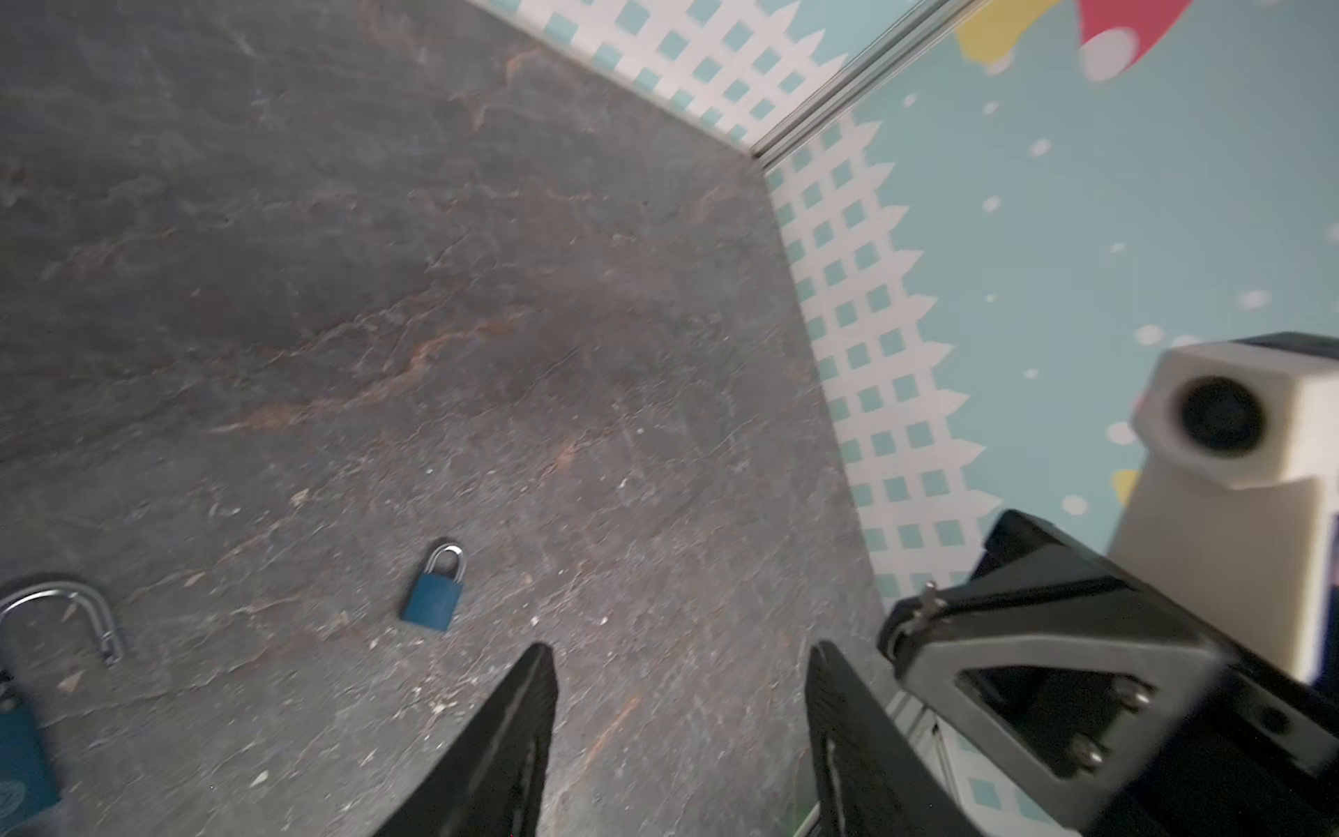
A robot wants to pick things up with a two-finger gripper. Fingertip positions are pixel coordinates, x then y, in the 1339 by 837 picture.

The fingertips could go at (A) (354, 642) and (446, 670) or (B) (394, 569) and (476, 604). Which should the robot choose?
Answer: B

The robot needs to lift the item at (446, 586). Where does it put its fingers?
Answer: [[390, 580], [472, 603]]

